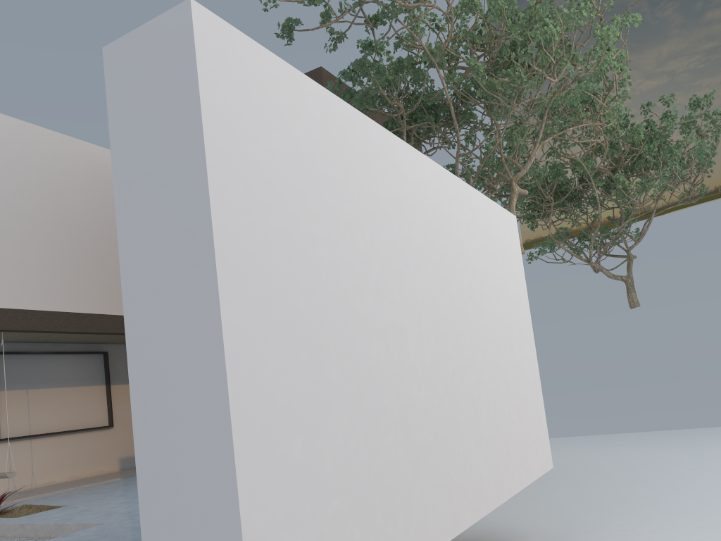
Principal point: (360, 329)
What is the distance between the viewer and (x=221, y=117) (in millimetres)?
2299

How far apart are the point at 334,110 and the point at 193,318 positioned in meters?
1.44

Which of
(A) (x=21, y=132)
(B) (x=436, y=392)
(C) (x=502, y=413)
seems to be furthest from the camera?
(A) (x=21, y=132)

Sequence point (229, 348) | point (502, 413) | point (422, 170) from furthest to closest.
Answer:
point (502, 413), point (422, 170), point (229, 348)

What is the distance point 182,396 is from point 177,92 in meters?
1.10

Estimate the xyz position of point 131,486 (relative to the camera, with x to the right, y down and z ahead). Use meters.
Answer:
(-2.69, 1.84, 7.30)

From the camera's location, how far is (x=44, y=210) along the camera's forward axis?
10101 mm

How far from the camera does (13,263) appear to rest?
9.50m

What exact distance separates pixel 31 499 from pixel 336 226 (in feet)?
20.0

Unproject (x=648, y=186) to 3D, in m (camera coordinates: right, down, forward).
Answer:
(5.73, -2.84, 12.36)

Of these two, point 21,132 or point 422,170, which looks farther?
point 21,132

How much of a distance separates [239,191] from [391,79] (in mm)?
5490

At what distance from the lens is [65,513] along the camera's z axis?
18.4 ft

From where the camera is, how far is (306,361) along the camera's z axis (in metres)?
2.53

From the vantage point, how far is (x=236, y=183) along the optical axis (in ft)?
7.59

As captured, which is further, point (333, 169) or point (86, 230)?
point (86, 230)

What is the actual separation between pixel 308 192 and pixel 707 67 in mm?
17984

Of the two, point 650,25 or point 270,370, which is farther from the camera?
point 650,25

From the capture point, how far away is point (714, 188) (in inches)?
651

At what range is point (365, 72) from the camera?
7296 mm

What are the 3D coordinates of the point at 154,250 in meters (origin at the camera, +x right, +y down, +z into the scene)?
(-0.76, -0.29, 2.30)

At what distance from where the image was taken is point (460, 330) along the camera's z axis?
4123 millimetres

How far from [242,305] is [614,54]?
787 centimetres
